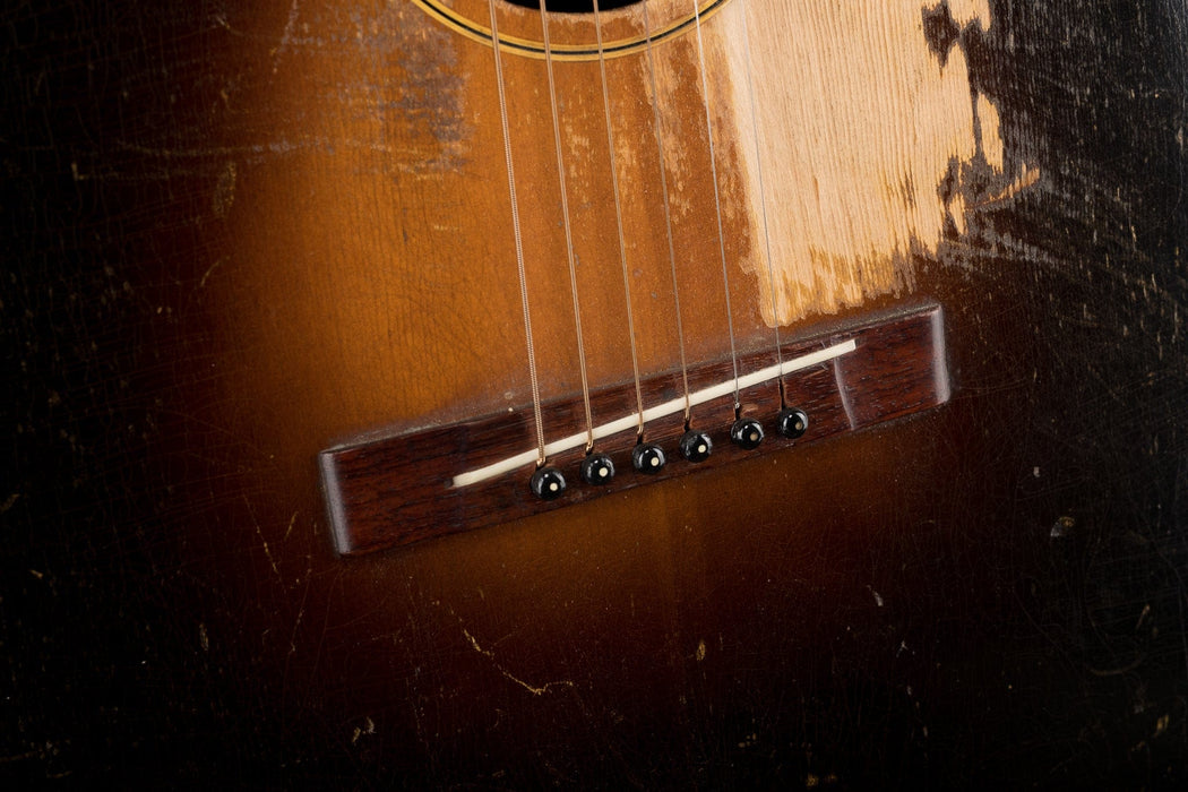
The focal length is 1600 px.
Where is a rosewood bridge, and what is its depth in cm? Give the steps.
Location: (618, 455)
Endpoints: (328, 507), (941, 355)
Size in pixels = sqrt((941 - 328)^2 + (507 - 355)^2) = 632 px
Physical size ≈ 15.4 cm
Distance from the camera = focal length * physical size / size in pixels = 1600 * 15.4 / 632 = 39.0 cm
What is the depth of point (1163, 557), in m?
0.483
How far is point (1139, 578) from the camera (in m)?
0.479
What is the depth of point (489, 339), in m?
0.377
